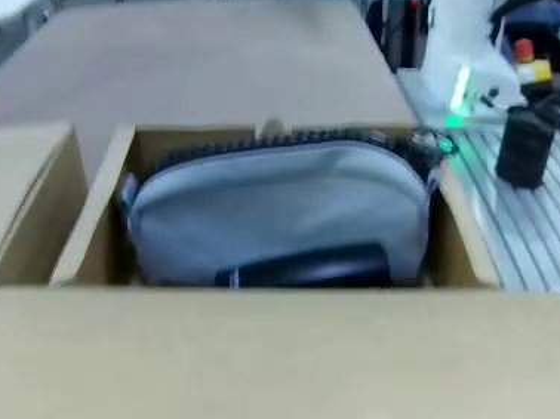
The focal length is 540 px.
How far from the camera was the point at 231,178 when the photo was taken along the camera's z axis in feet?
1.132

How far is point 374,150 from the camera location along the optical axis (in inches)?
13.69

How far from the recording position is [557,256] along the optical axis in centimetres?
63.3

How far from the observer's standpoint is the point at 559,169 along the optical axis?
2.603ft

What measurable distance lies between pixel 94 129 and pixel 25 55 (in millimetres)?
333

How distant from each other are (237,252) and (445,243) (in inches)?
5.37

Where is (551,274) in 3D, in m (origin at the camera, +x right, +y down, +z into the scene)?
(0.340, 0.075, 0.608)

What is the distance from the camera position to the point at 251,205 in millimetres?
349

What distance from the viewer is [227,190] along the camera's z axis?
346mm

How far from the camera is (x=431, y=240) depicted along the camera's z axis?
0.371m

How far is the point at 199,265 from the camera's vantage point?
0.356m

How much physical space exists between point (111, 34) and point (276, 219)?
643 mm

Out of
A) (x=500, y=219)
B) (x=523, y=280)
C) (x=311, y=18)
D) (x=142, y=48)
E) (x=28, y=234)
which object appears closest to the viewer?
(x=28, y=234)

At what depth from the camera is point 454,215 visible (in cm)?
32.3

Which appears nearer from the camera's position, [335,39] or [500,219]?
[500,219]

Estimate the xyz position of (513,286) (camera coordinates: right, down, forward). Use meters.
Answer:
(0.279, 0.087, 0.594)

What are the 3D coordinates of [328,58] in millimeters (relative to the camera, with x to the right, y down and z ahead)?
(72, -215, 748)

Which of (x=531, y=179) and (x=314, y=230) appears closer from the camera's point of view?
(x=314, y=230)

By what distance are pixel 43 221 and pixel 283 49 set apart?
0.527 m

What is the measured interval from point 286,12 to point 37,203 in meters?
0.720

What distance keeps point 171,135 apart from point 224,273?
0.127 m

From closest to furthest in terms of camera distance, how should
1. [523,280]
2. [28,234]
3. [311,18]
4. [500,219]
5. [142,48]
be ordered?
[28,234] → [523,280] → [500,219] → [142,48] → [311,18]
